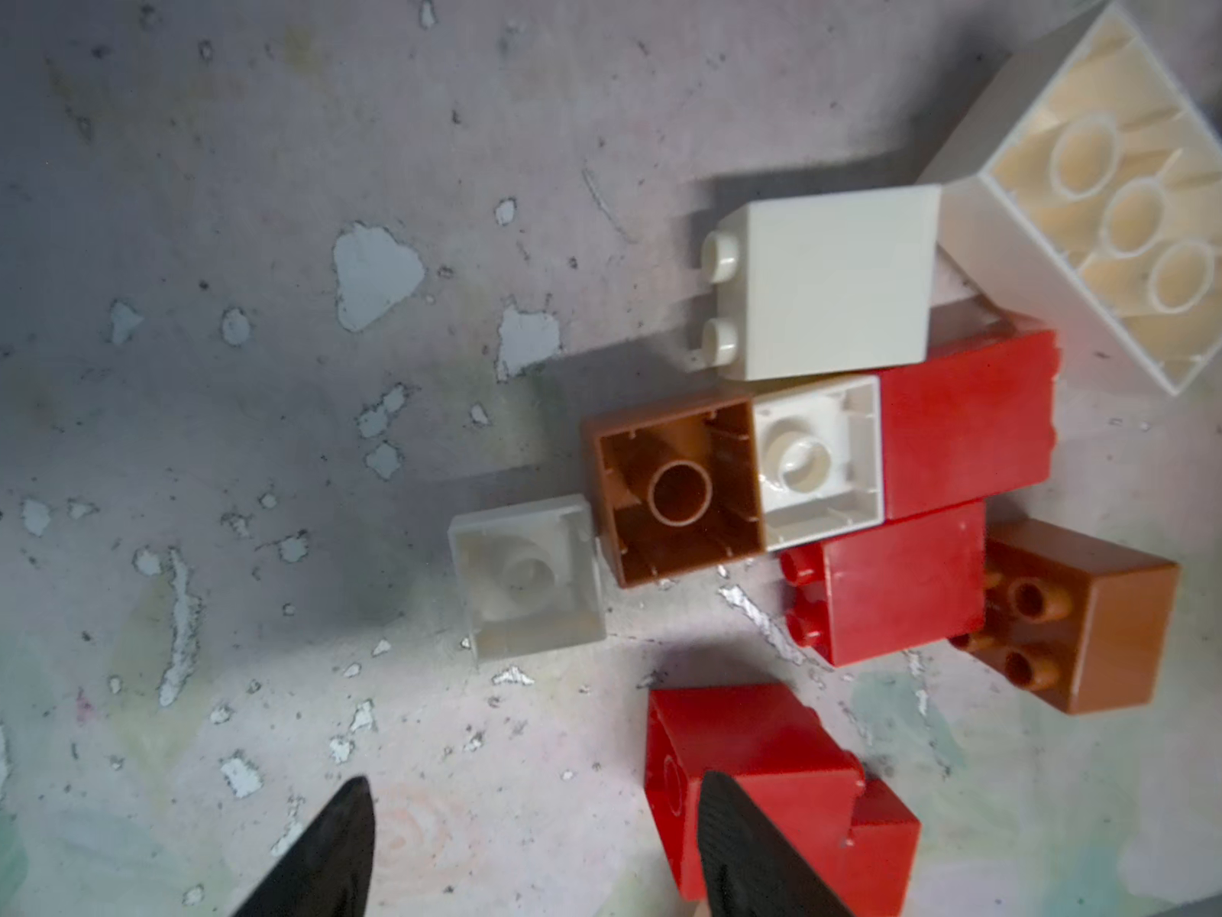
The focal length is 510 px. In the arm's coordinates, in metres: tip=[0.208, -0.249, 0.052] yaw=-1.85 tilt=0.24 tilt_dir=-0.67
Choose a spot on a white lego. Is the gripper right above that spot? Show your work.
White lego: pixel (821, 265)
Going straight down, the gripper lands at: (516, 663)
Offset right in the image: about 0.060 m
Offset up in the image: about 0.089 m
Image right, in the arm's axes = (cos(yaw), sin(yaw)) = (cos(-1.85), sin(-1.85)) = (-0.276, -0.961)
Image up, in the arm's axes = (-sin(yaw), cos(yaw)) = (0.961, -0.276)
Move = offset right * image right + offset up * image up = 0.060 * (-0.276, -0.961) + 0.089 * (0.961, -0.276) = (0.069, -0.082) m
Goal = tip + move = (0.208, -0.249) + (0.069, -0.082) = (0.277, -0.331) m
Distance to move = sqrt(0.069^2 + (-0.082)^2) = 0.107 m
Lined up (within 0.02 m)? 0.107 >= 0.02, so no
